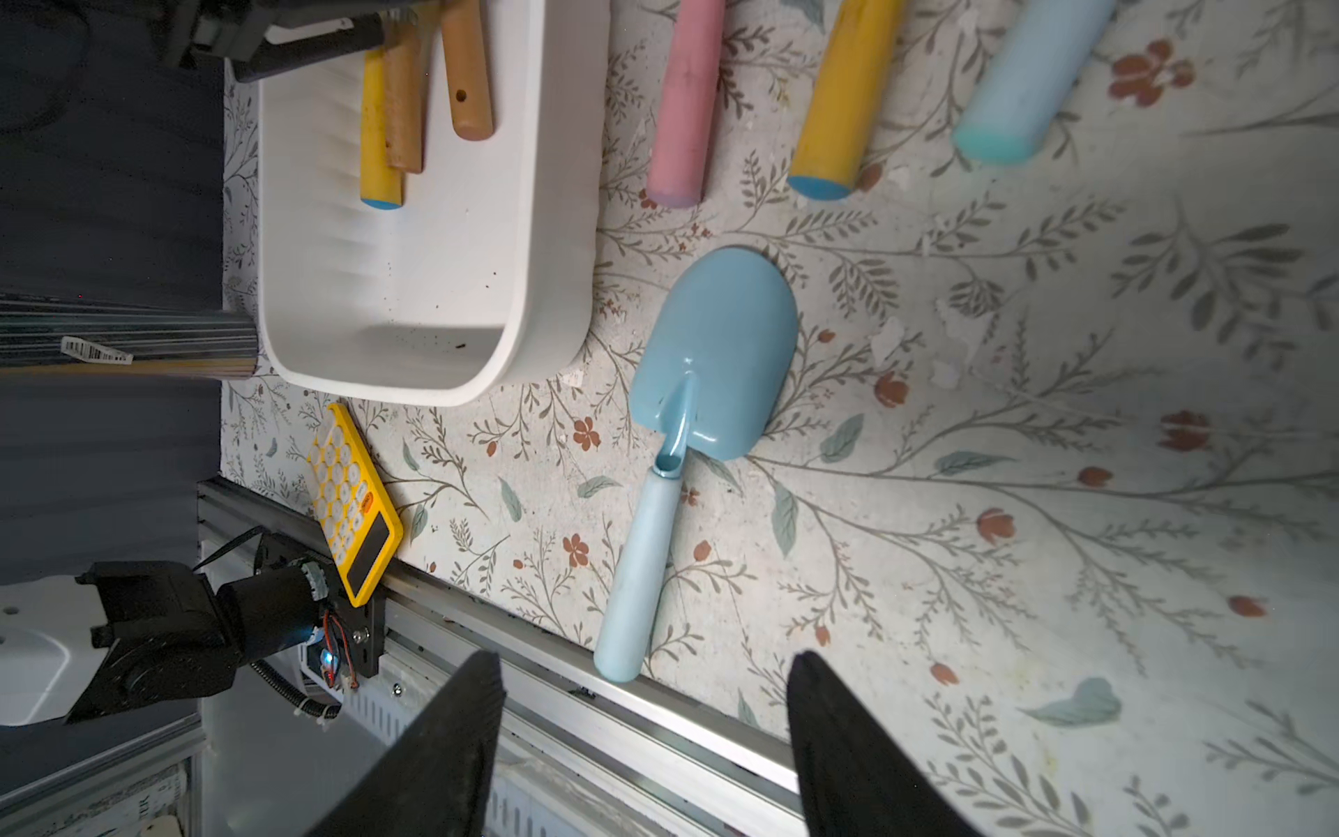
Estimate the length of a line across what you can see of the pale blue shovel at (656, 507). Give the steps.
Physical size ≈ 19.8 cm
Edge pixels: (594, 662), (759, 254)
Size in pixels = √((759 - 594)² + (662 - 254)²) = 440 px
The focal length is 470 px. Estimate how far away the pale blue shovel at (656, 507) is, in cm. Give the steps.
Depth = focal length · physical size / size in pixels = 470 · 19.8 / 440 = 21.1 cm
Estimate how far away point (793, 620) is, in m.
0.209
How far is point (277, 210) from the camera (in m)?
0.309
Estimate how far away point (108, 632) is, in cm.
28.1
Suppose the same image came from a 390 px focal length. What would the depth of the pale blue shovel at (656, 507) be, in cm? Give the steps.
Depth = focal length · physical size / size in pixels = 390 · 19.8 / 440 = 17.6 cm
